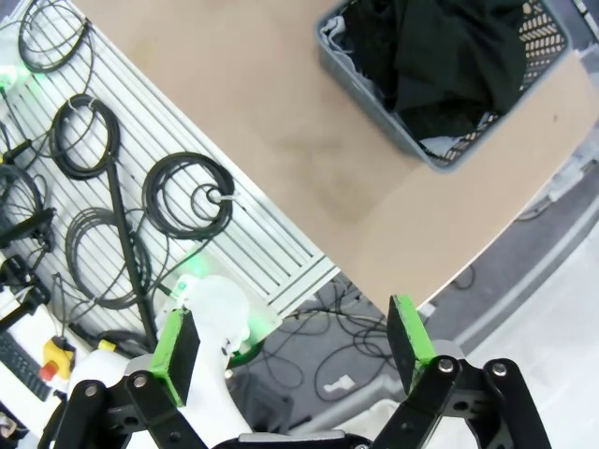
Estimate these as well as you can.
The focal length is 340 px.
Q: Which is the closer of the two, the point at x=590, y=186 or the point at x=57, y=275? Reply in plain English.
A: Going with the point at x=57, y=275.
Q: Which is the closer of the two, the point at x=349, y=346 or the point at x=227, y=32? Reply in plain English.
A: Going with the point at x=227, y=32.
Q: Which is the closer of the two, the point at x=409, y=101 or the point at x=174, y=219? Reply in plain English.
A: Going with the point at x=409, y=101.
